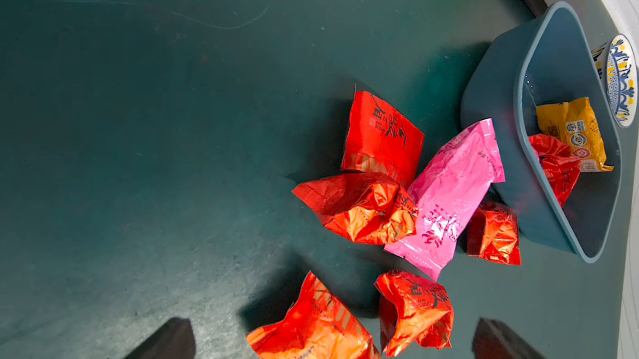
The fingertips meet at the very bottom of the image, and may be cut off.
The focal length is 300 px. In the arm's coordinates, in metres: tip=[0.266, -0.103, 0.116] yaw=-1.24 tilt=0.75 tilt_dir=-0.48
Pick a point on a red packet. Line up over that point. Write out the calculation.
Red packet: at (317, 350)
Where the gripper would land: (238, 260)
Error right in the image ≈ 0.039 m
Error up in the image ≈ -0.050 m
Image right, in the arm's axes = (cos(yaw), sin(yaw)) = (cos(-1.24), sin(-1.24)) = (0.325, -0.946)
Image up, in the arm's axes = (-sin(yaw), cos(yaw)) = (0.946, 0.325)
Move = error right · image right + error up · image up = 0.039 · (0.325, -0.946) + (-0.050) · (0.946, 0.325) = (-0.035, -0.053) m
New position = tip + move = (0.266, -0.103) + (-0.035, -0.053) = (0.231, -0.156) m
Distance to move = √((-0.035)² + (-0.053)²) = 0.064 m
Lined up before the move (within 0.02 m)? 0.064 ≥ 0.02, so no
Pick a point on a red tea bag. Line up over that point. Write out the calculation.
Red tea bag: at (416, 311)
Where the gripper would land: (238, 260)
Error right in the image ≈ 0.110 m
Error up in the image ≈ -0.040 m
Image right, in the arm's axes = (cos(yaw), sin(yaw)) = (cos(-1.24), sin(-1.24)) = (0.325, -0.946)
Image up, in the arm's axes = (-sin(yaw), cos(yaw)) = (0.946, 0.325)
Move = error right · image right + error up · image up = 0.110 · (0.325, -0.946) + (-0.040) · (0.946, 0.325) = (-0.002, -0.117) m
New position = tip + move = (0.266, -0.103) + (-0.002, -0.117) = (0.264, -0.220) m
Distance to move = √((-0.002)² + (-0.117)²) = 0.117 m
Lined up before the move (within 0.02 m)? 0.117 ≥ 0.02, so no
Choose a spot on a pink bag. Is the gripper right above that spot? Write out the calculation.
Pink bag: at (449, 189)
Where the gripper would land: (238, 260)
Error right in the image ≈ 0.147 m
Error up in the image ≈ 0.037 m
Image right, in the arm's axes = (cos(yaw), sin(yaw)) = (cos(-1.24), sin(-1.24)) = (0.325, -0.946)
Image up, in the arm's axes = (-sin(yaw), cos(yaw)) = (0.946, 0.325)
Move = error right · image right + error up · image up = 0.147 · (0.325, -0.946) + 0.037 · (0.946, 0.325) = (0.083, -0.127) m
New position = tip + move = (0.266, -0.103) + (0.083, -0.127) = (0.349, -0.230) m
Distance to move = √(0.083² + (-0.127)²) = 0.152 m
Lined up (within 0.02 m)? 0.152 ≥ 0.02, so no
